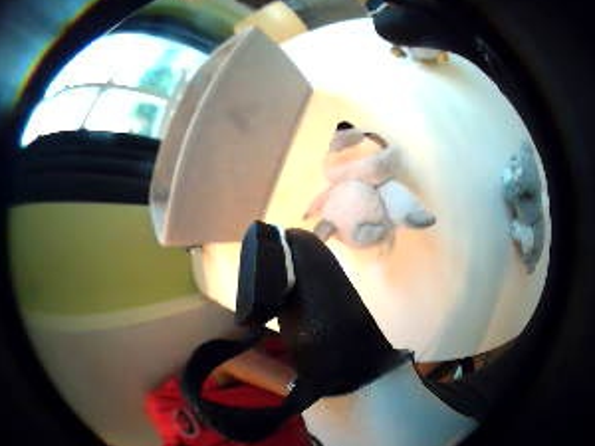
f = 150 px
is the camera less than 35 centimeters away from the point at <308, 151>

Yes

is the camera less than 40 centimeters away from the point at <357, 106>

Yes

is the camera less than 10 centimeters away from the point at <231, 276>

No

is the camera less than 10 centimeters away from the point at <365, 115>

No

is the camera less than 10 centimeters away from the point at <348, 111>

No

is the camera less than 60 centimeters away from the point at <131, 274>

Yes

